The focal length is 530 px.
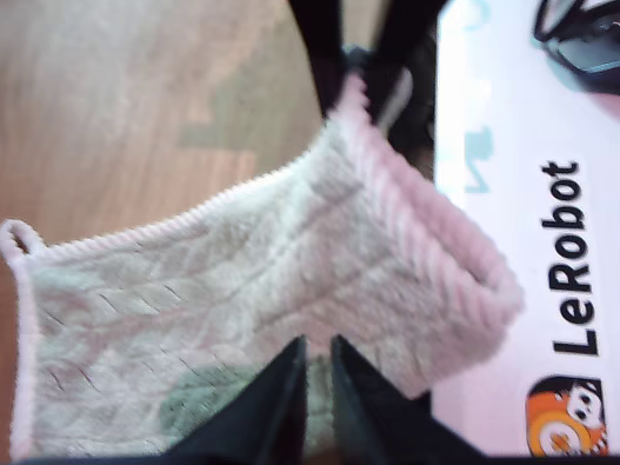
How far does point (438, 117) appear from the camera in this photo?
1.128 feet

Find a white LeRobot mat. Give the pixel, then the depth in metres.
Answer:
[574, 256], 0.290 metres

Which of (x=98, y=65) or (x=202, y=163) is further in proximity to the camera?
(x=98, y=65)

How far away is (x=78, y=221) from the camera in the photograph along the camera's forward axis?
13.17 inches

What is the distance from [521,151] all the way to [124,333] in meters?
0.25

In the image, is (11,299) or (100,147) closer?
(11,299)

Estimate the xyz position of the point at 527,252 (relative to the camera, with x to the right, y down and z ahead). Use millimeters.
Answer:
(119, 11, 294)

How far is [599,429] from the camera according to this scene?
250 millimetres

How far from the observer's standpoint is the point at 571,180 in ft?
1.02

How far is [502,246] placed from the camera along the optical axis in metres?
0.30

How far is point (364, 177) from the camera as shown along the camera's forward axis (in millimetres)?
156

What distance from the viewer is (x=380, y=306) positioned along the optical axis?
174 mm

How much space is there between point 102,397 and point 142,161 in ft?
0.50

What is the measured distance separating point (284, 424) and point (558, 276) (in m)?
0.23

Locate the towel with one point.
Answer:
(244, 279)

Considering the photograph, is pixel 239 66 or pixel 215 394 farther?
pixel 239 66

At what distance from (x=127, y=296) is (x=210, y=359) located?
0.06m

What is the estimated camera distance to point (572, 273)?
285mm

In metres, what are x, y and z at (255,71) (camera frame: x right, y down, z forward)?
(-0.038, -0.114, 0.377)
